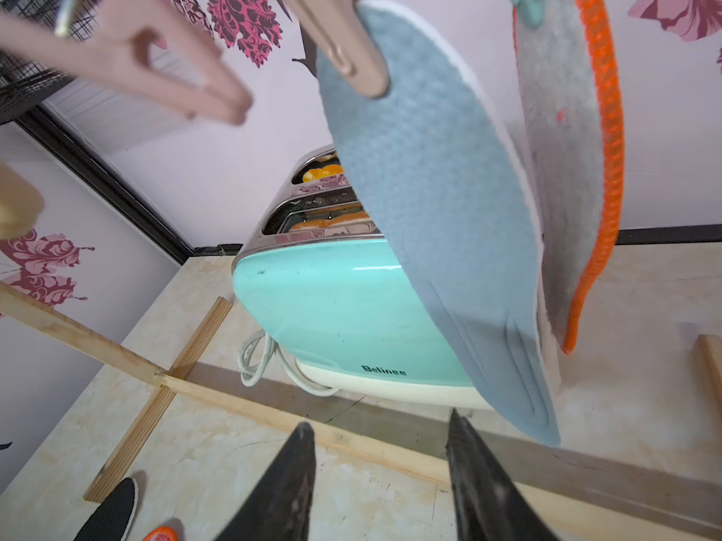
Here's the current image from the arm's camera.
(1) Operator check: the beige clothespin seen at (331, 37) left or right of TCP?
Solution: left
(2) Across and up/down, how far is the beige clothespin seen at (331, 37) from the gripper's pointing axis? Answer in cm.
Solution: 1.3 to the left, then 9.9 up
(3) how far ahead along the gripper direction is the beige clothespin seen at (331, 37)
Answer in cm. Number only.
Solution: 2.6
